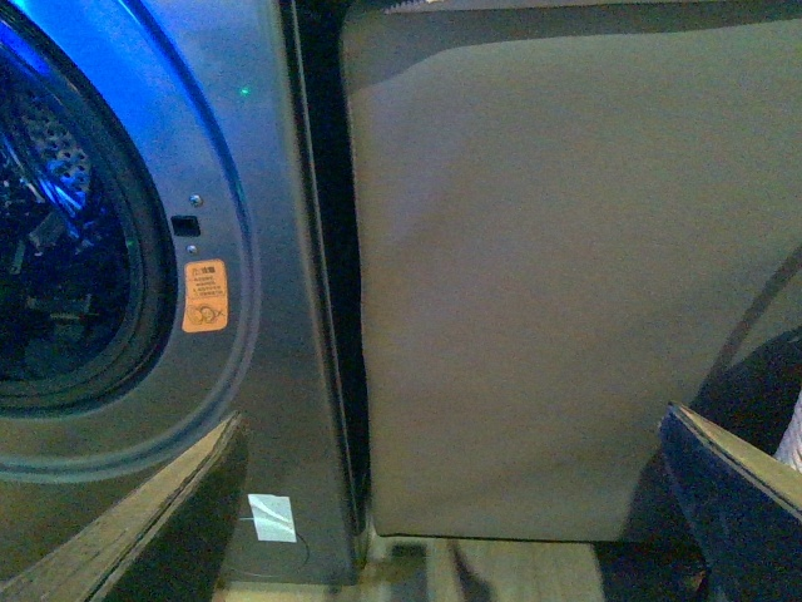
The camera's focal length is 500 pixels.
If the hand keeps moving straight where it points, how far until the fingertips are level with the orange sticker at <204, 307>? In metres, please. about 0.231 metres
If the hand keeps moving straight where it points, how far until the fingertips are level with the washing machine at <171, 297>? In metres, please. about 0.242 metres
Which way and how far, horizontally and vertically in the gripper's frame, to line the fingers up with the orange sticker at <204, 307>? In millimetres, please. 149 millimetres to the left, 109 millimetres down
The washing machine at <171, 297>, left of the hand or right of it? left
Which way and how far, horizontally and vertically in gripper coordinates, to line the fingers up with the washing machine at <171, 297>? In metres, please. 0.177 metres to the left, 0.107 metres down
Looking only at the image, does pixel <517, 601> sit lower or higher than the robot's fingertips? lower
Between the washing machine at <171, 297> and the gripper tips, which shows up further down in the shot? the gripper tips
